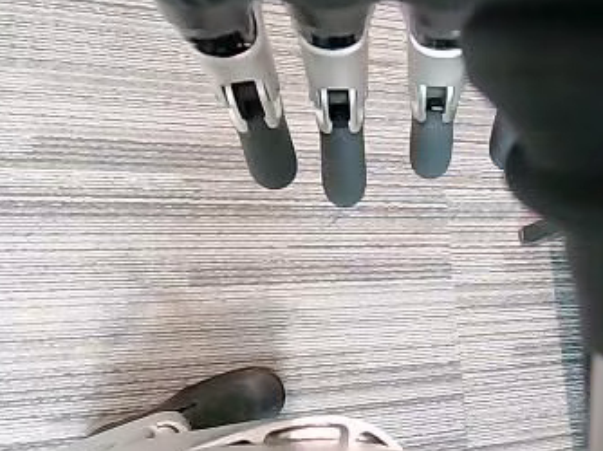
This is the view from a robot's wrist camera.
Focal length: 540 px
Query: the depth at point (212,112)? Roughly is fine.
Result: ~599mm
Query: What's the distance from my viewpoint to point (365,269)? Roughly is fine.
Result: ~597mm
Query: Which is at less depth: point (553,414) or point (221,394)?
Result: Point (221,394)
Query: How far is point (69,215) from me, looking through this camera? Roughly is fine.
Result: ~550mm
